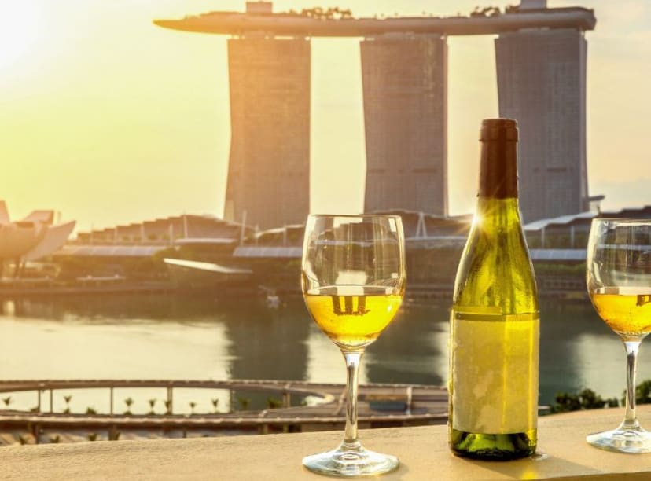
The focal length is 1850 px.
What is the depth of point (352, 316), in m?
1.559
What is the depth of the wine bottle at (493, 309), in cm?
159.7
